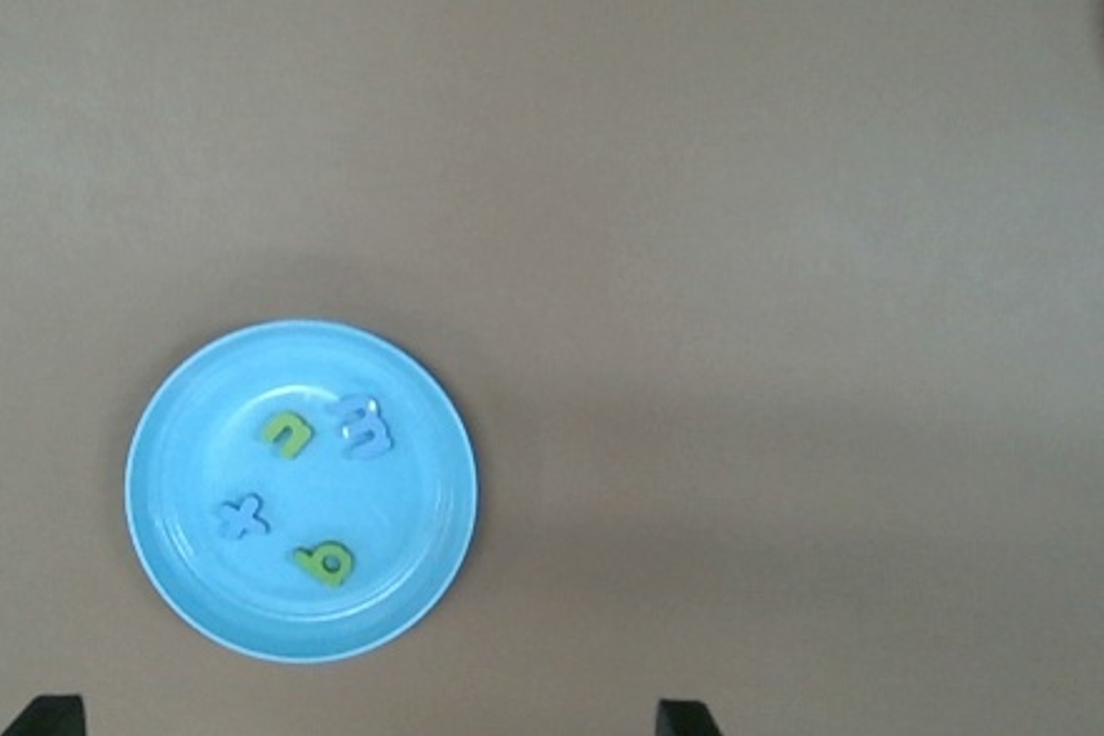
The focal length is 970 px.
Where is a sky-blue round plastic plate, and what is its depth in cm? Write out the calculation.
Location: (304, 479)
Edge pixels: (126, 491), (476, 491)
Size in pixels = 476 - 126 = 350 px
Physical size: about 19.9 cm
Depth = focal length * physical size / size in pixels = 970 * 19.9 / 350 = 55.2 cm
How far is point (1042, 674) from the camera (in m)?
0.620
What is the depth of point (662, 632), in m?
0.601
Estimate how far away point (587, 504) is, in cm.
58.8
